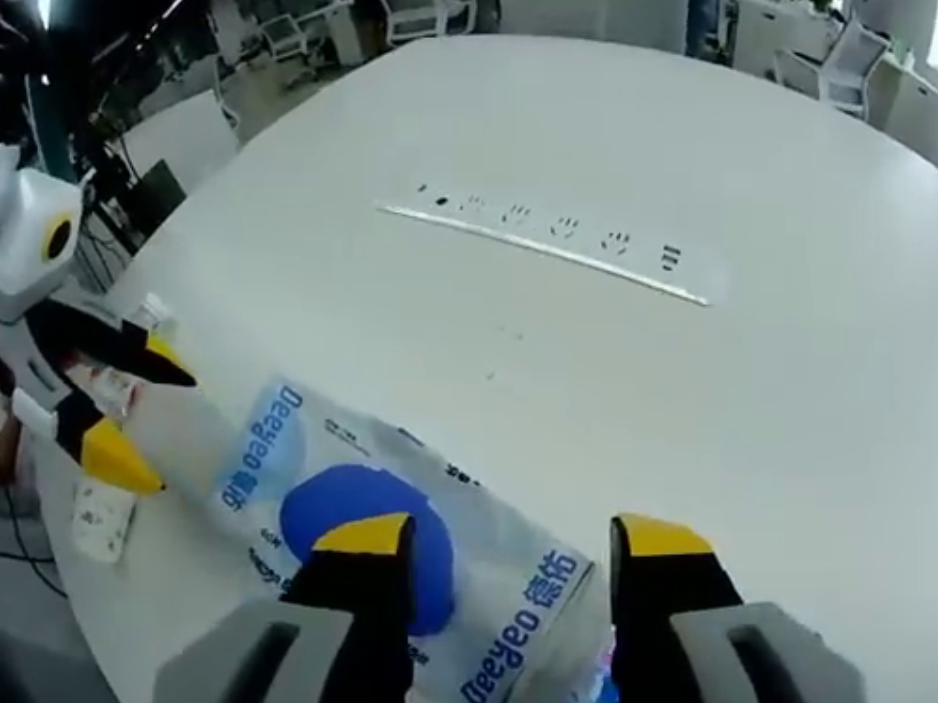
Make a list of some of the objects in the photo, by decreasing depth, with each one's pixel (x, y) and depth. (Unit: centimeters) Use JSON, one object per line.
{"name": "white office chair", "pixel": [284, 40], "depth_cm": 280.9}
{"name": "white power strip", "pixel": [651, 258], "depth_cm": 27.4}

